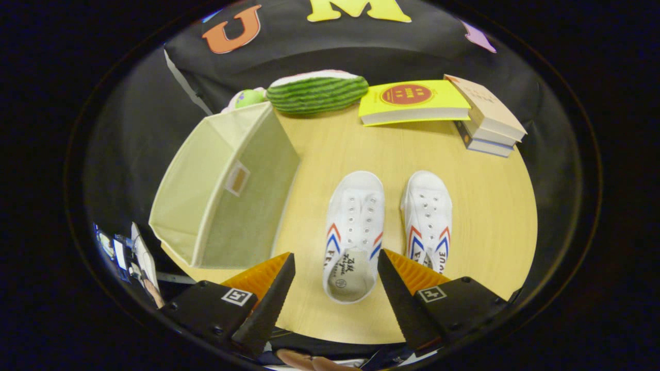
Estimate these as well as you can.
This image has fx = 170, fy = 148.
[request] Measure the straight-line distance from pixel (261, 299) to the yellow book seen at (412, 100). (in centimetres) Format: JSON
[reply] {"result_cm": 46.1}
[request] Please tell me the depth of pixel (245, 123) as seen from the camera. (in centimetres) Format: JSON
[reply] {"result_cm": 25.6}
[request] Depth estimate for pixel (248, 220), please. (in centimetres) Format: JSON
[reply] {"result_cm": 21.0}
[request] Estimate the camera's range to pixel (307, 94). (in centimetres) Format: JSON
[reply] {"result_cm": 34.5}
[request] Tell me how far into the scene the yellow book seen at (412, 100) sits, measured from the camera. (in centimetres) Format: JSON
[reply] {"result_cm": 31.4}
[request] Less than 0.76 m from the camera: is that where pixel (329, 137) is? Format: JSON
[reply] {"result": true}
